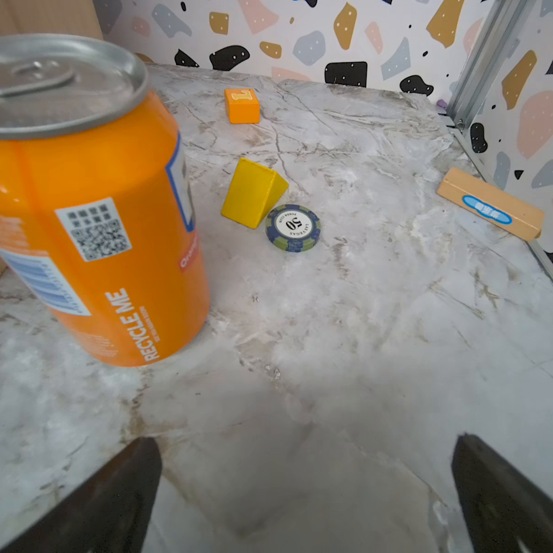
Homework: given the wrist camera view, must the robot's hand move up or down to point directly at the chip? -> up
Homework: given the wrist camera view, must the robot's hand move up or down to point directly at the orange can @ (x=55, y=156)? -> up
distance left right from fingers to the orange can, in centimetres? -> 6.2 left
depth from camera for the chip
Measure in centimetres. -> 22.6
